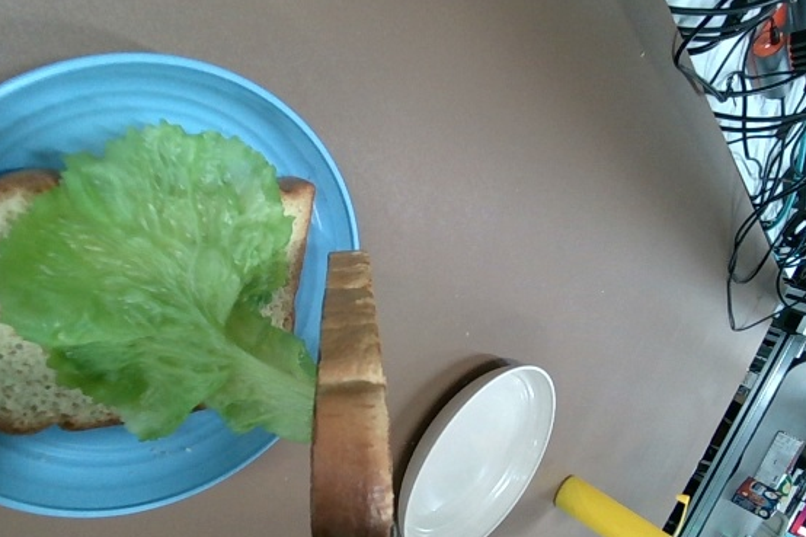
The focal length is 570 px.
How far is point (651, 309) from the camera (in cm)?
70.1
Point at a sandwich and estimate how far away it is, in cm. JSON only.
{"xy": [162, 331], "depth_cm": 22.5}
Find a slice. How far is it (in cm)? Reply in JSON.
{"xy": [0, 371], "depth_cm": 21.1}
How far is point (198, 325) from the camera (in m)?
0.228
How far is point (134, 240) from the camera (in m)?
0.207
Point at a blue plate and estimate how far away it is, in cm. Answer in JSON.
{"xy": [56, 109], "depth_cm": 19.7}
